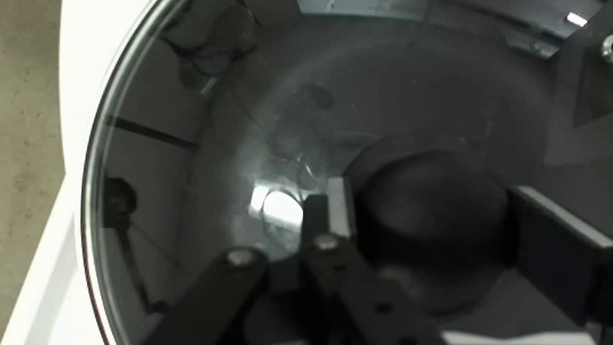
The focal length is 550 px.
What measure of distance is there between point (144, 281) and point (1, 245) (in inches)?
41.80

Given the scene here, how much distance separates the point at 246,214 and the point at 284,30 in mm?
72

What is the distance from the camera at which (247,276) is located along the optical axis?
4.52 inches

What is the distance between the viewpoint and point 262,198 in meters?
0.213

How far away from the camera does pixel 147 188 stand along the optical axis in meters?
0.224

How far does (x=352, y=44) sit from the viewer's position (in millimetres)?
205

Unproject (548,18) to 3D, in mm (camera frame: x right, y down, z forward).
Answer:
(87, -55, 192)

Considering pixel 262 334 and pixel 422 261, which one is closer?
pixel 262 334

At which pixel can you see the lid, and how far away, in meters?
(414, 75), 0.201 meters

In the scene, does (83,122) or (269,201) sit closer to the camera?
(269,201)

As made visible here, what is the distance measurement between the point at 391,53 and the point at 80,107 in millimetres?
219

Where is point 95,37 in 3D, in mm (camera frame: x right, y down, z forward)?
(-129, -82, 337)

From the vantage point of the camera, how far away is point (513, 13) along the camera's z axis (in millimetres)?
195

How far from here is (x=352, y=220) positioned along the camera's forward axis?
0.141m

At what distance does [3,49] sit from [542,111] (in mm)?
1171

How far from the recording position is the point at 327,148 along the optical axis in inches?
8.10

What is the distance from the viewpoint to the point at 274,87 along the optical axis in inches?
8.36

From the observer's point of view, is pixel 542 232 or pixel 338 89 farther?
pixel 338 89
